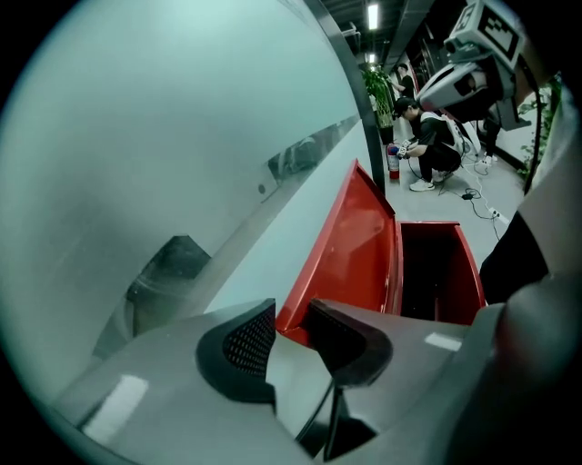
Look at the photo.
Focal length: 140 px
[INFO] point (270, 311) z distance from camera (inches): 3
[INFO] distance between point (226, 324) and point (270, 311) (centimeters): 4
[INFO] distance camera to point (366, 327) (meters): 0.05
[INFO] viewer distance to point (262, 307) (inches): 3
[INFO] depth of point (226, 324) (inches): 2
